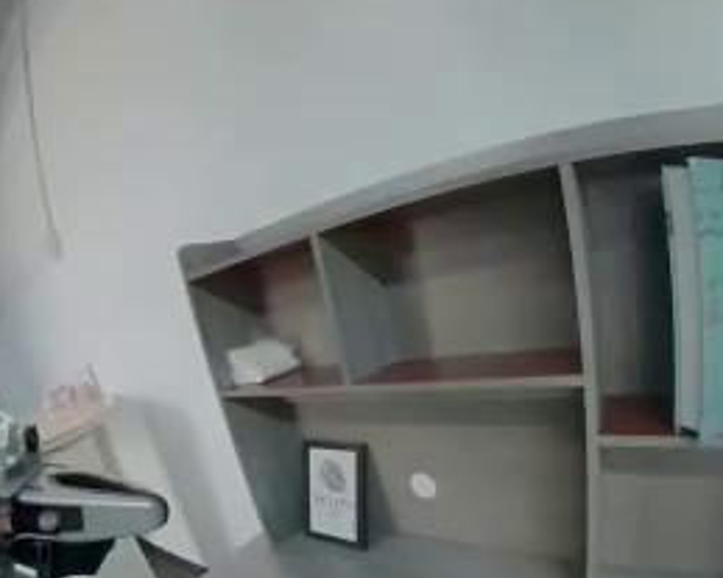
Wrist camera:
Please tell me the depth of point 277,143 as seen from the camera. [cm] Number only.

73.9

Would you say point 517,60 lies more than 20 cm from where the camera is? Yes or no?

Yes.

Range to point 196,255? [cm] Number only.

74.9

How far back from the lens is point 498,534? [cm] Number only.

58.0

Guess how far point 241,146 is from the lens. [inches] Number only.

31.1

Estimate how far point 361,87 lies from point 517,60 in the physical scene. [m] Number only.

0.226

